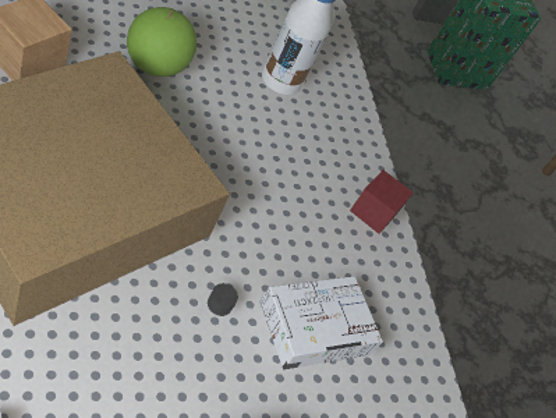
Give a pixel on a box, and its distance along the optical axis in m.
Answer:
[319,322], 0.708 m

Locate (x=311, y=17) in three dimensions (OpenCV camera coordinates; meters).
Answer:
(0.034, -0.196, 0.825)

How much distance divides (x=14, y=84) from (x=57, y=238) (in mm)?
165

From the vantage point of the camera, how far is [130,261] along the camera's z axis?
68.4 centimetres

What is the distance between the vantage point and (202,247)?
74.7cm

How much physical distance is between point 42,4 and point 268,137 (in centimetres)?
26.7

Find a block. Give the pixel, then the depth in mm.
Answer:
[27, 38], 750 mm

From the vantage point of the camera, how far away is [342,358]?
28.48 inches

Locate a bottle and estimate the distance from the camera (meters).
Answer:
[301, 36], 0.840 meters

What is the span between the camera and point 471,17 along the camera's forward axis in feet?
7.66

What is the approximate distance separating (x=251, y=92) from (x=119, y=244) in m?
0.31

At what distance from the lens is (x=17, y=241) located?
0.61m

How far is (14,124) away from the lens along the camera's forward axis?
671mm

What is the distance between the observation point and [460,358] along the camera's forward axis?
1904 millimetres

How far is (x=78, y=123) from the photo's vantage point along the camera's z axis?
0.69 m

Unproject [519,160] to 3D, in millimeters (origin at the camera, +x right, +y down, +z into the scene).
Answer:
(697, -140, 2392)

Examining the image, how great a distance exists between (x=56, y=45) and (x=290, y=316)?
0.35 metres

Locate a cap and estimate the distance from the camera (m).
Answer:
[222, 300], 0.700 m
